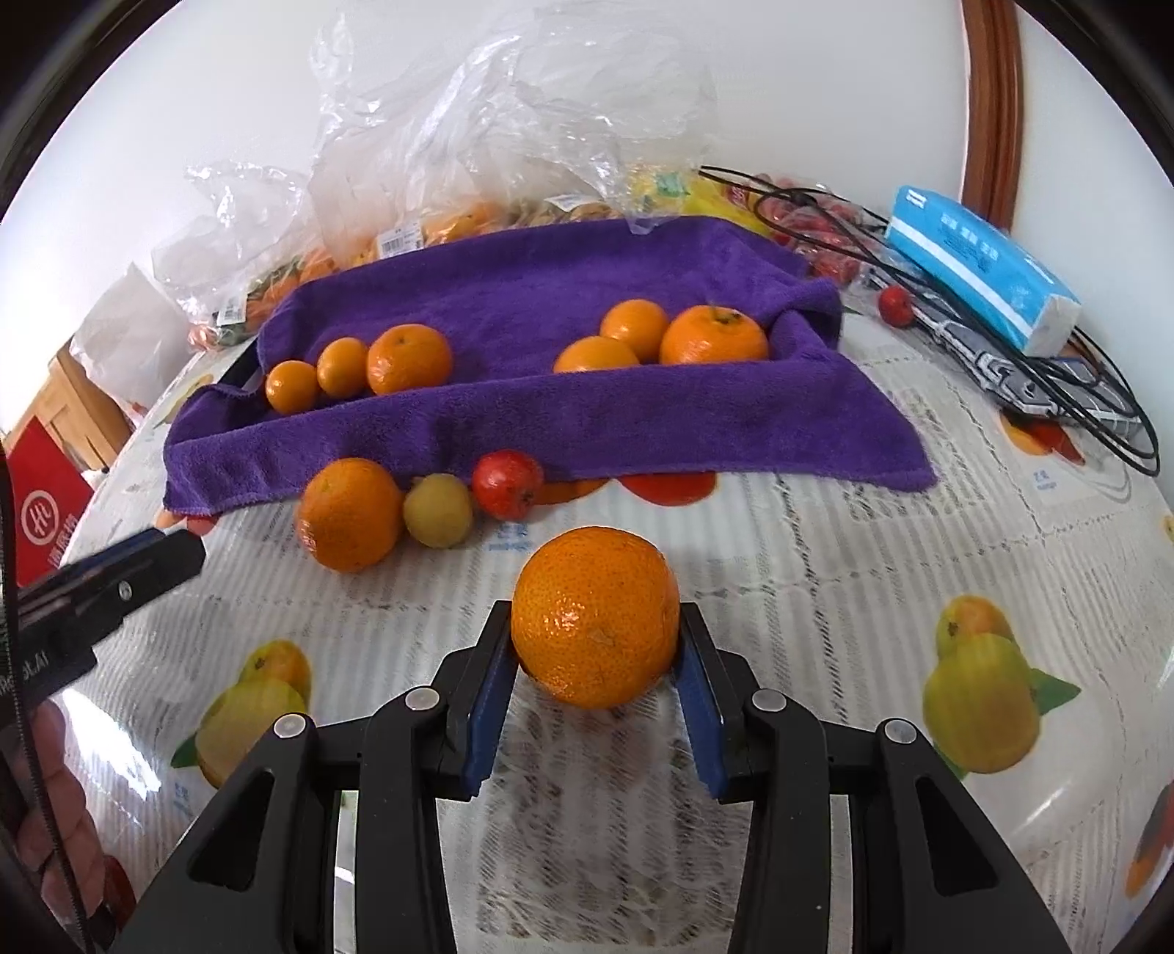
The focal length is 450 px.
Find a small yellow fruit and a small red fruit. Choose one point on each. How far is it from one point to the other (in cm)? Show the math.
Small yellow fruit: pixel (439, 508), depth ≈ 14.2 cm
Small red fruit: pixel (896, 305), depth ≈ 22.2 cm
Offset across the image ≈ 27.4 cm
Depth offset = 22.2 - 14.2 = 8.0 cm
Total distance = sqrt(offset across the image^2 + depth offset^2) = sqrt(27.4^2 + 8.0^2) = 28.5 cm
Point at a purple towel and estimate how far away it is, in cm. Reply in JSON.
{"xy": [514, 294], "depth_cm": 27.5}
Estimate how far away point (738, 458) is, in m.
0.157
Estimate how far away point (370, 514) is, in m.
0.135
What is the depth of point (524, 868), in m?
0.082
